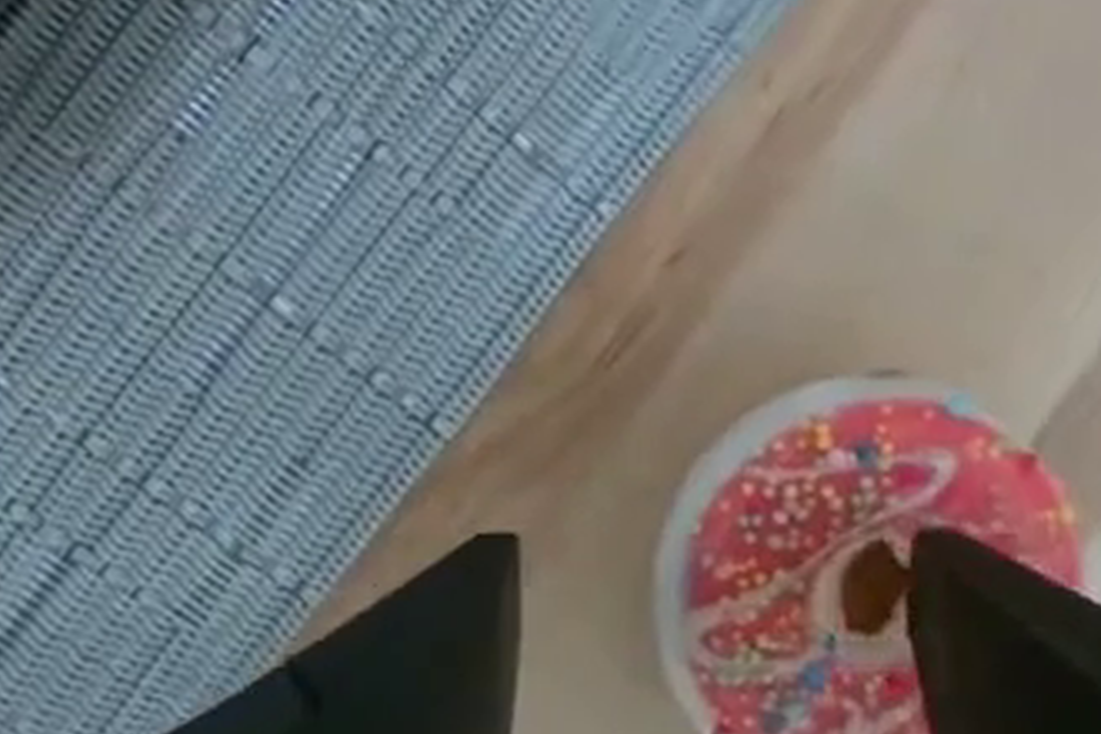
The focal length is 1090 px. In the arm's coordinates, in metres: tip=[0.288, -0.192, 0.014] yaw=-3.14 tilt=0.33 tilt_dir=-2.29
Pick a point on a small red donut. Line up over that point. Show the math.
Small red donut: at (862, 588)
Going straight down, the gripper lands at: (713, 576)
Error right in the picture ≈ 0.016 m
Error up in the picture ≈ -0.002 m
Picture right, in the arm's axes = (cos(yaw), sin(yaw)) = (cos(-3.14), sin(-3.14)) = (-1.000, -0.002)
Picture up, in the arm's axes = (-sin(yaw), cos(yaw)) = (0.002, -1.000)
Move = error right · picture right + error up · picture up = 0.016 · (-1.000, -0.002) + (-0.002) · (0.002, -1.000) = (-0.016, 0.002) m
New position = tip + move = (0.288, -0.192) + (-0.016, 0.002) = (0.272, -0.190) m
Length of the move = √((-0.016)² + 0.002²) = 0.016 m
Lined up to begin with (within 0.02 m)? 0.016 < 0.02, so yes
